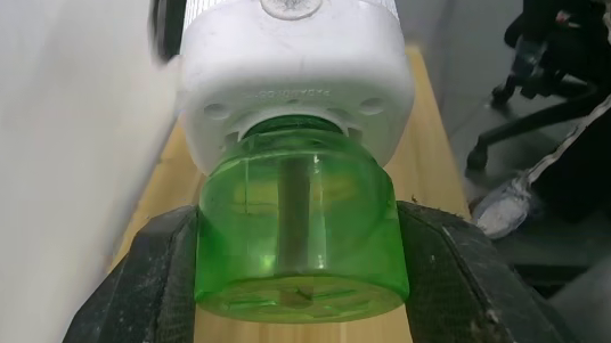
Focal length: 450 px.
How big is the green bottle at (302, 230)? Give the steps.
Real size ≈ 4.6 cm
Edges: (302, 116), (302, 323)
Apparent size = 323 − 116 = 207 px
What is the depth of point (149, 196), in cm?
44.2
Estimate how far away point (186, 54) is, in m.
0.10
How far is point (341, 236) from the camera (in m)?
0.08
